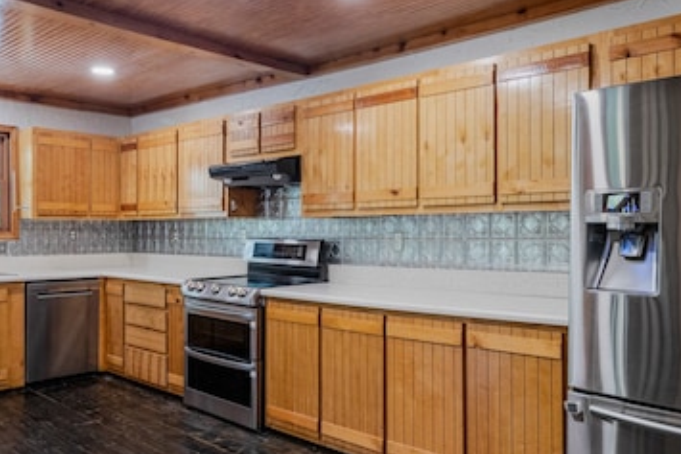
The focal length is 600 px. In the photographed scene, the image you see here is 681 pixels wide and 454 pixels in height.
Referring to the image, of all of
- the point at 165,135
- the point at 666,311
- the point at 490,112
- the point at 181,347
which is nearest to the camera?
the point at 666,311

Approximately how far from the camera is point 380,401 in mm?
3235

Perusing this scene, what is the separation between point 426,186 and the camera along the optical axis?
3.47 metres

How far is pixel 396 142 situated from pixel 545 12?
1053 millimetres

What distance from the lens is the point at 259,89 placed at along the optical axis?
4860 millimetres

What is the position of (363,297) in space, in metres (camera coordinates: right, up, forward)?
(0.12, -0.40, 3.37)

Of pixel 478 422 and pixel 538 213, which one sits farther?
pixel 538 213

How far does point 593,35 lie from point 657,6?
372 mm

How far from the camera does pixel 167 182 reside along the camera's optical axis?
5.16 m

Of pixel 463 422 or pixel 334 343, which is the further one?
pixel 334 343

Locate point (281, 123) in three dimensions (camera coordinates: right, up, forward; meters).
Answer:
(-0.43, 0.74, 4.25)

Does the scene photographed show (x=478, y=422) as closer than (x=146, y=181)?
Yes

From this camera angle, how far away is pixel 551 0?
130 inches

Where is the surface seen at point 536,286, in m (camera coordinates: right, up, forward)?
(1.05, -0.32, 3.37)

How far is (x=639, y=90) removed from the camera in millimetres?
2216

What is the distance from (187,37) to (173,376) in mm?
2462

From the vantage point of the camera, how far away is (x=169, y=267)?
563 cm

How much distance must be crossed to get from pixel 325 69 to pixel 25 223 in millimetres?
3072

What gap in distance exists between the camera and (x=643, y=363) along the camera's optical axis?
86.6 inches

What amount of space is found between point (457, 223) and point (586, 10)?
1328 mm

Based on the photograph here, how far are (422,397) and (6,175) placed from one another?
166 inches

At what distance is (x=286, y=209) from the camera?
464 cm

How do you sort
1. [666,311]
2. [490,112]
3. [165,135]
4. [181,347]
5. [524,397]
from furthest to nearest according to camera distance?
[165,135] → [181,347] → [490,112] → [524,397] → [666,311]
